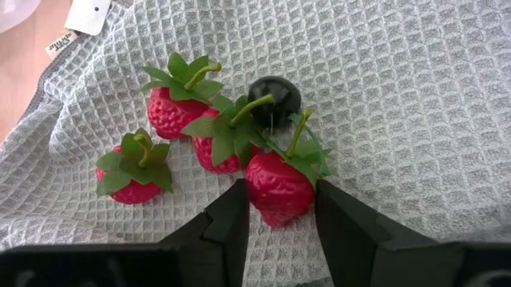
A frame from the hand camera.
<question>If a banner gradually covered the image from the bottom up, which of the red strawberry at (281, 190) or the white tag at (57, 46) would be hidden first?</question>
<answer>The red strawberry.</answer>
<question>If the white tag at (57, 46) were spun around to face directly toward the red strawberry at (281, 190), which side of the picture would it be facing, left or right?</question>
<answer>Right.</answer>
<question>With x increasing toward the image's left edge, which of the white tag at (57, 46) or the dark cherry at (274, 84) has the larger x?</question>
<answer>The white tag.</answer>
<question>Lowering the maximum range of a depth filter until one of the red strawberry at (281, 190) or the white tag at (57, 46) is dropped, which goes first?</question>
<answer>The white tag.</answer>
